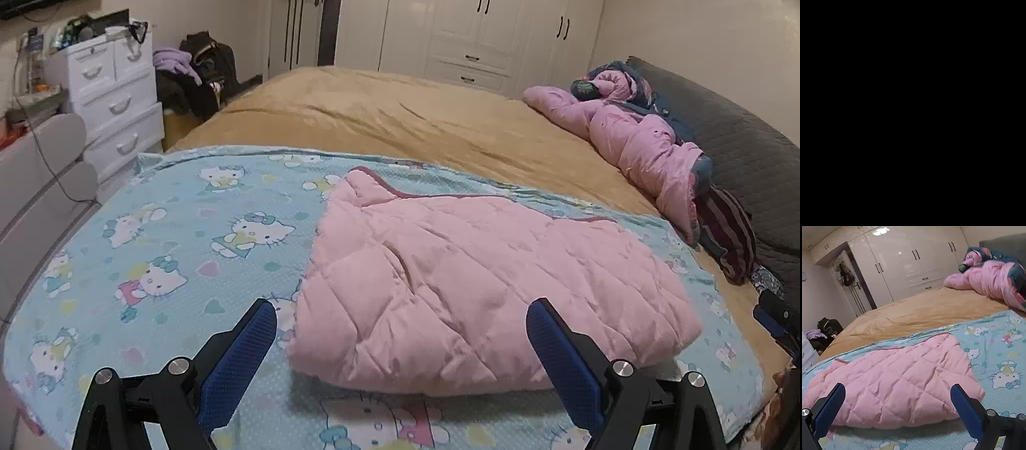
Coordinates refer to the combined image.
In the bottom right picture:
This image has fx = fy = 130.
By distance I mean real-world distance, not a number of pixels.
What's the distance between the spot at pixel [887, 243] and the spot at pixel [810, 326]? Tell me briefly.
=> Estimated: 222 cm.
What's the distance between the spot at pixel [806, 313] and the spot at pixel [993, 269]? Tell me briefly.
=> Estimated: 277 cm.
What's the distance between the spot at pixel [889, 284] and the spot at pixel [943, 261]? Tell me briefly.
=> Estimated: 123 cm.
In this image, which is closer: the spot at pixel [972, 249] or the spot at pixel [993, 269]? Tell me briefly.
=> Pretty sure it's the spot at pixel [993, 269].
